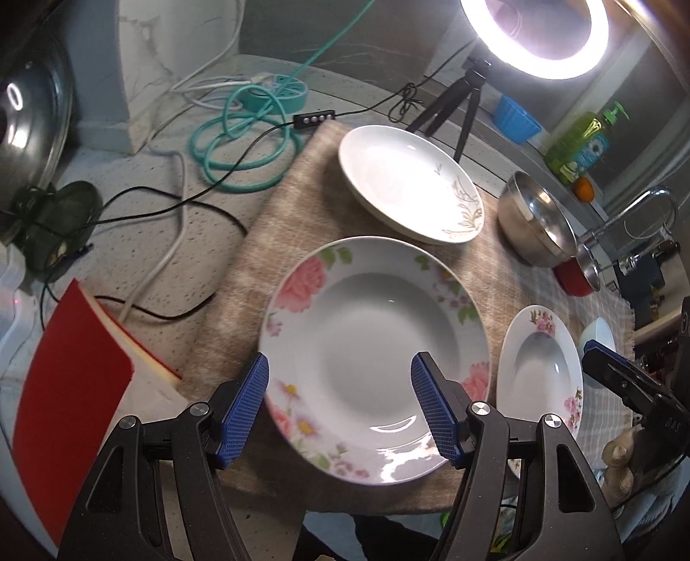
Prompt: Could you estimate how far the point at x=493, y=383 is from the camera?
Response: 8.1 inches

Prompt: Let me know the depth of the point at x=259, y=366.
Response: 4.1 inches

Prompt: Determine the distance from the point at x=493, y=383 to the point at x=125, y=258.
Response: 14.6 inches

